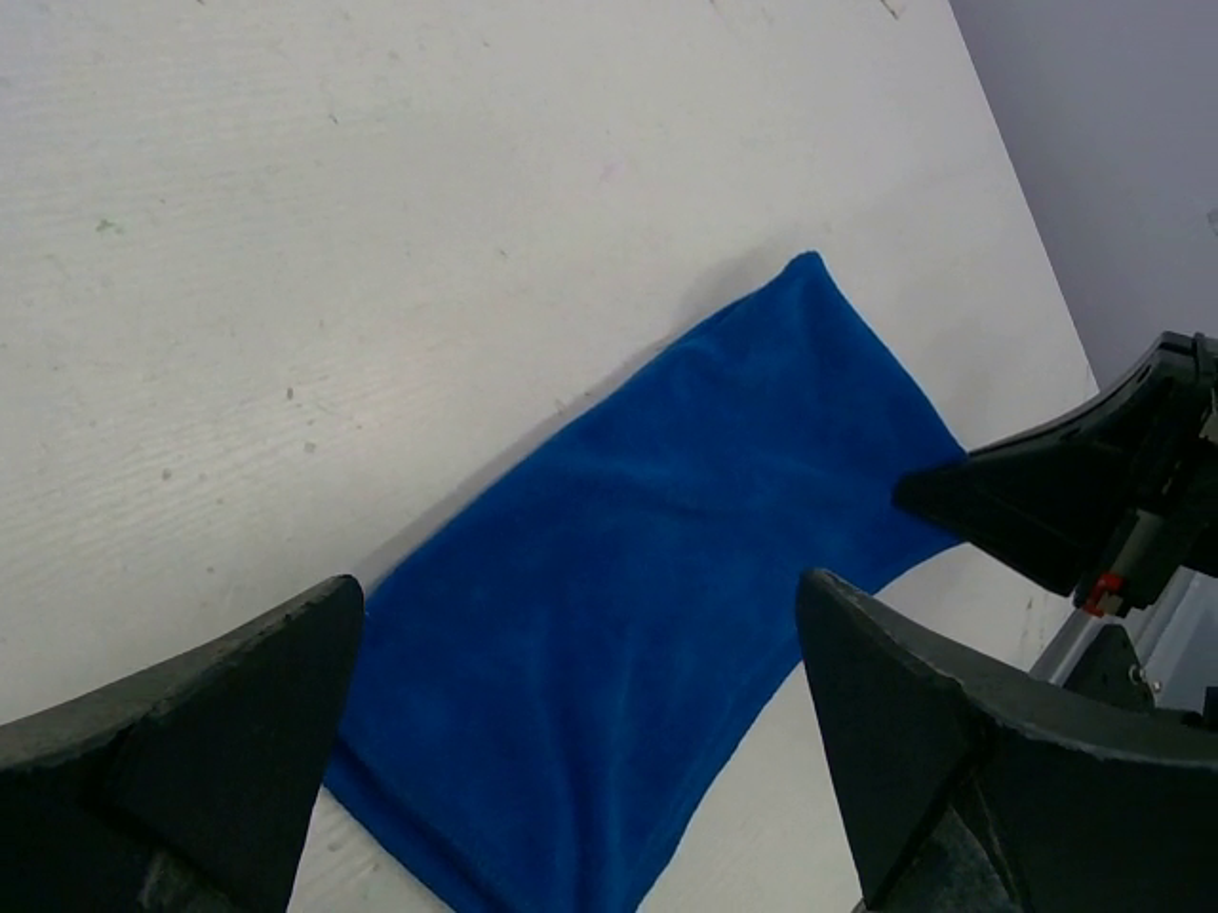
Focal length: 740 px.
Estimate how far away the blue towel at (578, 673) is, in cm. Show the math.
Real size ≈ 27.6 cm
Edge pixels: (395, 857), (893, 360)
Size in pixels = √((893 - 395)² + (857 - 360)²) = 704 px
Depth = focal length × real size / size in pixels = 740 × 27.6 / 704 = 29.0 cm
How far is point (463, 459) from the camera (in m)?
0.27
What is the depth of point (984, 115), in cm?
54.7
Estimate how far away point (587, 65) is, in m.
0.34
